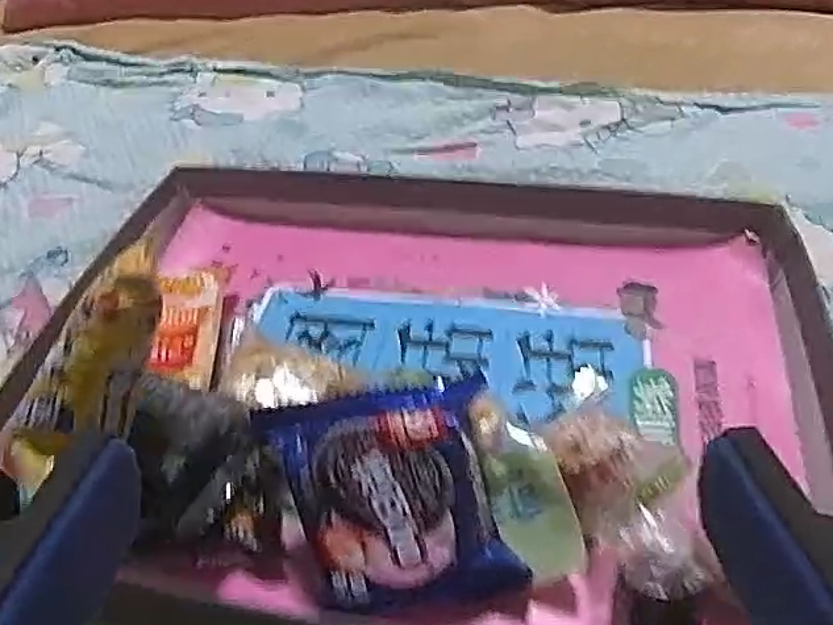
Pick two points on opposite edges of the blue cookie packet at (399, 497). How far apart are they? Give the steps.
Actual size: about 5.4 cm
Edges: (301, 522), (482, 477)
Size in the image = sqrt((482 - 301)^2 + (522 - 477)^2) = 187 px
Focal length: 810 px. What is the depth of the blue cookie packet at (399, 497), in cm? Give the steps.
Depth = focal length * actual size / size in the image = 810 * 5.4 / 187 = 23.4 cm
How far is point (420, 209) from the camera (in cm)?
39.6
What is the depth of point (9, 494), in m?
0.14
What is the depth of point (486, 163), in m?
0.46
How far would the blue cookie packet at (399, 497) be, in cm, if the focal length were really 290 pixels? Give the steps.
Depth = focal length * actual size / size in the image = 290 * 5.4 / 187 = 8.4 cm
